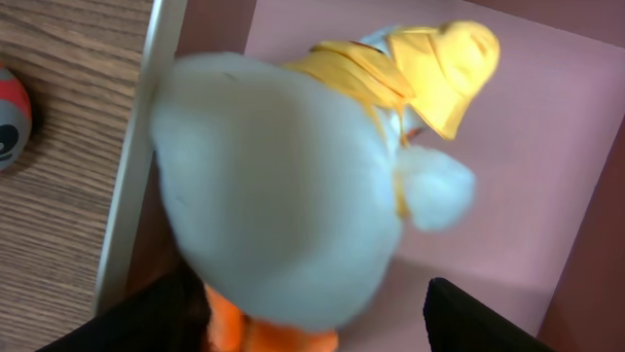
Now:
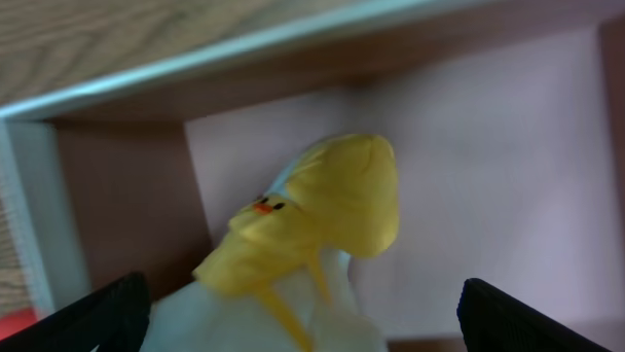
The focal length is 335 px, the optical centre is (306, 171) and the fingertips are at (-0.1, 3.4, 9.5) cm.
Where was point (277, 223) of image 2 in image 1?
[381, 61]
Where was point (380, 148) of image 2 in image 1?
[493, 47]
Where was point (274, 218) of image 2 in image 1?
[379, 56]
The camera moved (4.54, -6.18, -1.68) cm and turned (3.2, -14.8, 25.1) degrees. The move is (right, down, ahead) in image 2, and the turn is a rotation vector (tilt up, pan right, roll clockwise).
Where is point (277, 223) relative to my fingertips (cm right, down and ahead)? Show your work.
Same point in image 1: (381, 61)
Lens distortion: small
With the camera's turn undone = (381, 61) rotated by (-3.2, 14.8, -25.1) degrees = (419, 32)
Shift in y = 32 - 223 = -191 px
Pixels from centre = 32 - 171 = -139 px
Depth = (focal length * move down - pixels from centre * move ahead) / shift = (335 * (-6.18) - (-139) * (-1.68)) / (-191) = (-2070.3 - 233.52) / (-191) = -2303.82 / (-191) = 12.1 cm
Right of the camera = (x - centre x) * depth / focal length = (277 - 306) * 12.1 / 335 = -1.0 cm
Down from the camera = (y - centre y) * depth / focal length = (223 - 171) * 12.1 / 335 = 1.9 cm
From the fingertips = (right, down, depth) - fingertips = (-1.0, 1.9, 12.1) - (-0.1, 3.4, 9.5) = (-0.9, -1.5, 2.6) cm
Would closing now pinch that exact spot? no
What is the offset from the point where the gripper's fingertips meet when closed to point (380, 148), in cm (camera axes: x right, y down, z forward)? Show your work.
Same point in image 1: (493, 47)
Lens distortion: small
With the camera's turn undone = (493, 47) rotated by (-3.2, 14.8, -25.1) degrees = (534, -49)
Shift in y = -49 - 148 = -197 px
Pixels from centre = -49 - 171 = -220 px
Depth = (focal length * move down - pixels from centre * move ahead) / shift = (335 * (-6.18) - (-220) * (-1.68)) / (-197) = (-2070.3 - 369.6) / (-197) = -2439.9 / (-197) = 12.4 cm
Right of the camera = (x - centre x) * depth / focal length = (380 - 306) * 12.4 / 335 = 2.7 cm
Down from the camera = (y - centre y) * depth / focal length = (148 - 171) * 12.4 / 335 = -0.9 cm
From the fingertips = (right, down, depth) - fingertips = (2.7, -0.9, 12.4) - (-0.1, 3.4, 9.5) = (2.8, -4.3, 2.9) cm
Would closing now pinch that exact spot? no
